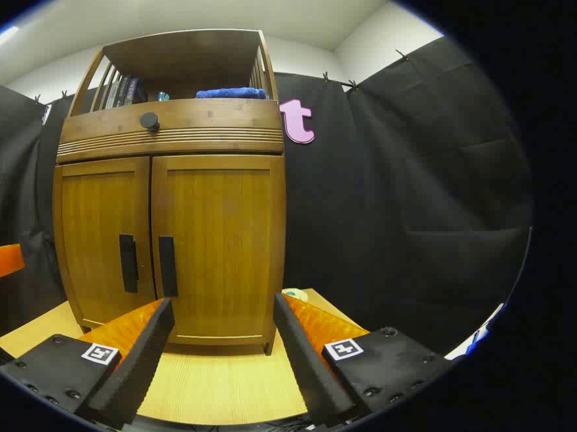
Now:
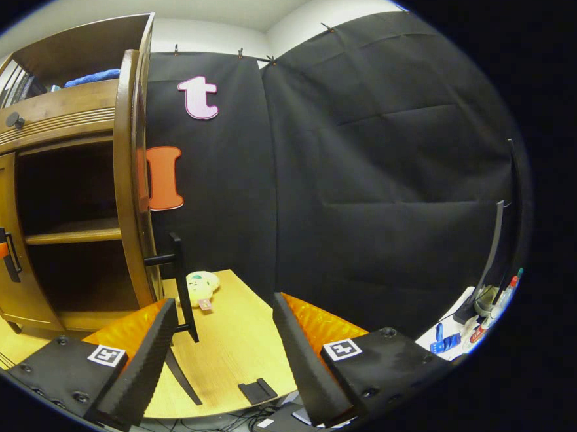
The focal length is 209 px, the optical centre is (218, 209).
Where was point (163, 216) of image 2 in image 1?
hidden
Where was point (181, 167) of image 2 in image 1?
hidden
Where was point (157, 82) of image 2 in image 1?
hidden
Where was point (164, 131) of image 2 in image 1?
hidden
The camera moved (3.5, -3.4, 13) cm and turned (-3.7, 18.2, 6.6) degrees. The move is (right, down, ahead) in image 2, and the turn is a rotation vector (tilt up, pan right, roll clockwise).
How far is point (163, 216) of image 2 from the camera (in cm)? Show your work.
In image 1: hidden, so can't triangulate
Depth ≈ 78.3 cm
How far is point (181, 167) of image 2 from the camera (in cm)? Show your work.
In image 1: hidden, so can't triangulate
Depth ≈ 78.6 cm
